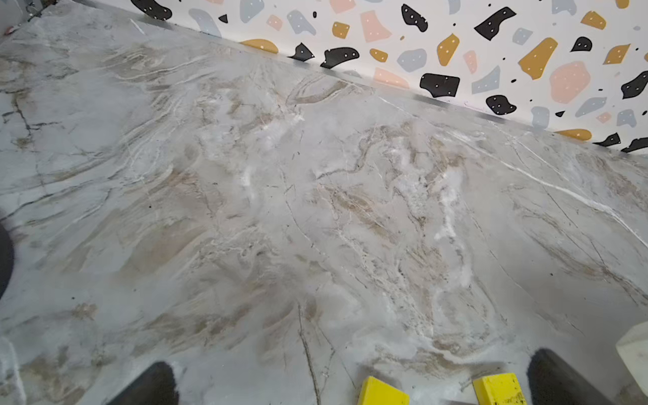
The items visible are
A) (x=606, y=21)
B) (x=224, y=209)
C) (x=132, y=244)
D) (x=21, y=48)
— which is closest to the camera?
(x=132, y=244)

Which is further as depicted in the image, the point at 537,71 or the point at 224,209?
the point at 537,71

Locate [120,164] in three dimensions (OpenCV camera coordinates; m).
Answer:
(-0.173, -0.031, 0.299)

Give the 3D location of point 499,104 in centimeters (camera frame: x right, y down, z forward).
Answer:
(26.3, -13.8, 48.9)

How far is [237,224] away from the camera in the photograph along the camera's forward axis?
0.949 ft

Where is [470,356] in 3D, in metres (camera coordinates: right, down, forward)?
(0.116, 0.113, 0.268)

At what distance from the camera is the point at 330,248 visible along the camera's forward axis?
0.29 meters

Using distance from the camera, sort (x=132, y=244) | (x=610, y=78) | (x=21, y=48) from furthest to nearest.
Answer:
(x=610, y=78) > (x=21, y=48) > (x=132, y=244)

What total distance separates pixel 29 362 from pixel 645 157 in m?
0.79

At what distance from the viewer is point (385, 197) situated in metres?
0.34

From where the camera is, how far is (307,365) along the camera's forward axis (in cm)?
24.2

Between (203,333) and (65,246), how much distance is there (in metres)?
0.12

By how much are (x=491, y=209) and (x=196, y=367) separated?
12.16 inches

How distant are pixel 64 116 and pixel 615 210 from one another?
61.1 centimetres

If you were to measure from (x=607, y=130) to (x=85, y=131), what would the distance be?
680 mm

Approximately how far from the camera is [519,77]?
1.490 feet

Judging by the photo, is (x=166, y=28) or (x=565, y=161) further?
(x=565, y=161)

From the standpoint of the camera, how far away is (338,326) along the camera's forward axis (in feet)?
0.85

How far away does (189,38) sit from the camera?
417 millimetres

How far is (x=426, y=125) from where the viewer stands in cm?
42.1

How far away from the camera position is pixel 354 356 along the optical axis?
251 millimetres

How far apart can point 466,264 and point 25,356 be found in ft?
1.07

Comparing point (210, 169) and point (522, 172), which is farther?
point (522, 172)
